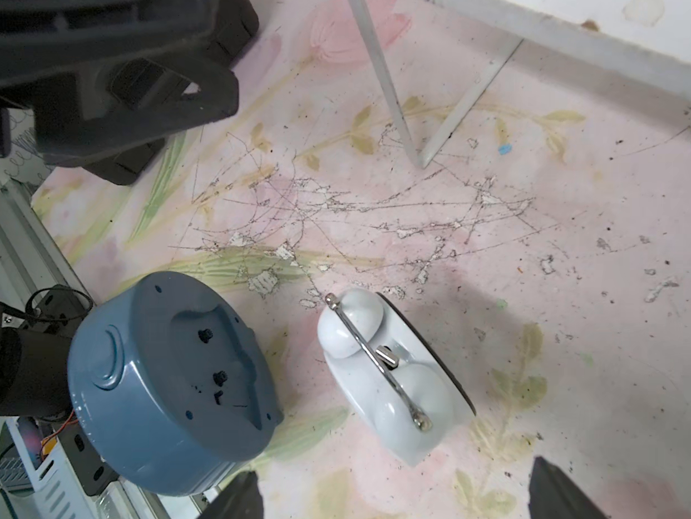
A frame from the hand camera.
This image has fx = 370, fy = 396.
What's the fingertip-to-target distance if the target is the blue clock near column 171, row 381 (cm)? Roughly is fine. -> 15 centimeters
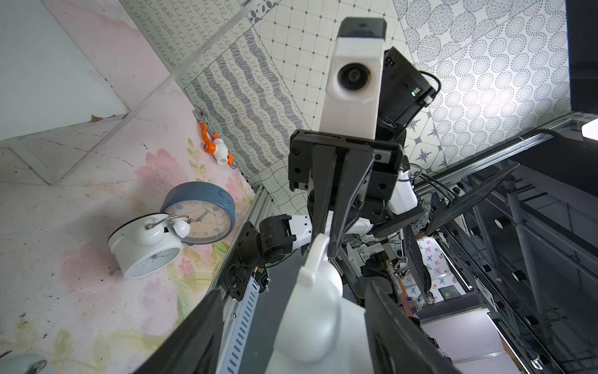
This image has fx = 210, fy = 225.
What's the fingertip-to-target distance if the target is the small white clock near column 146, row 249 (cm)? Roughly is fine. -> 26 centimeters
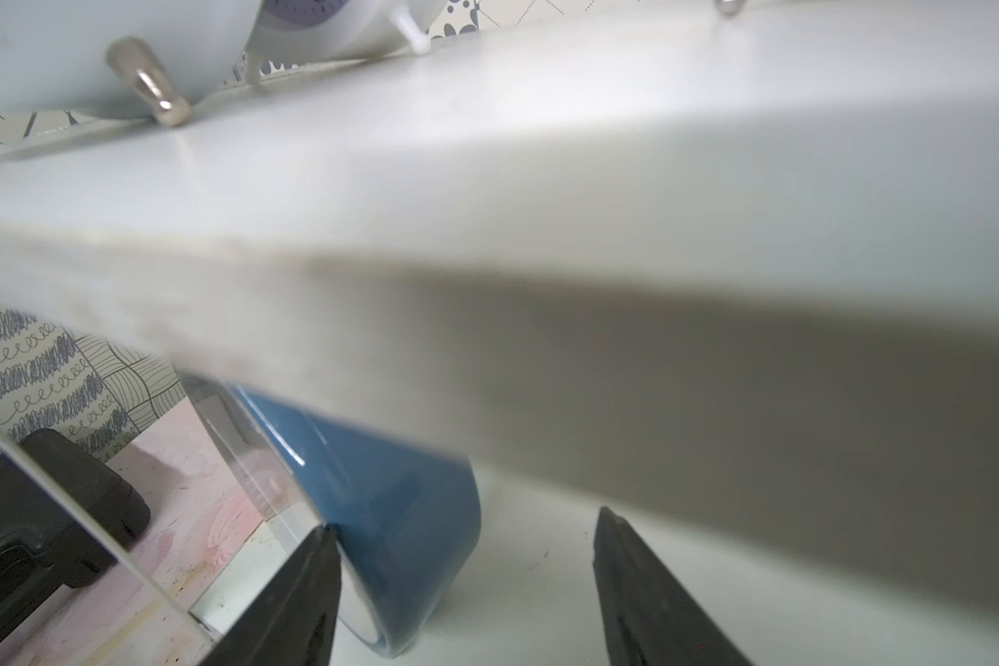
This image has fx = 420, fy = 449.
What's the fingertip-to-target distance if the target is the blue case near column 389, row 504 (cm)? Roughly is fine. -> 2 centimeters
